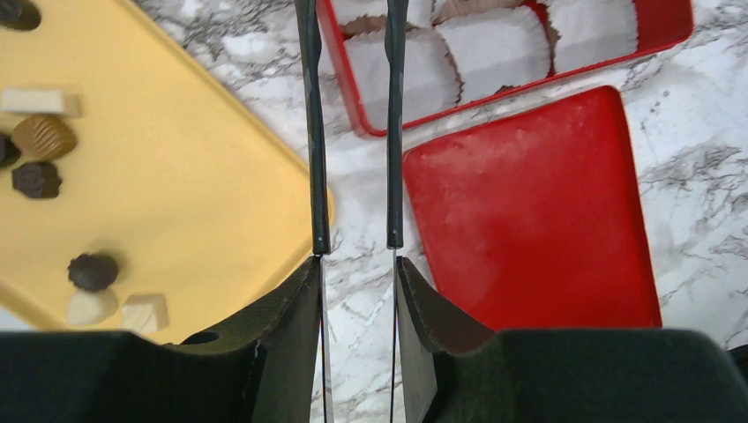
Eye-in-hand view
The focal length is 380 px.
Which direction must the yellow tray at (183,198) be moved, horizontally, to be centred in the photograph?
right

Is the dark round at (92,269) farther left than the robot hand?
yes

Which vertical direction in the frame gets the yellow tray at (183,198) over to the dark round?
down

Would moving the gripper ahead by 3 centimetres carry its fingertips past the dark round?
no

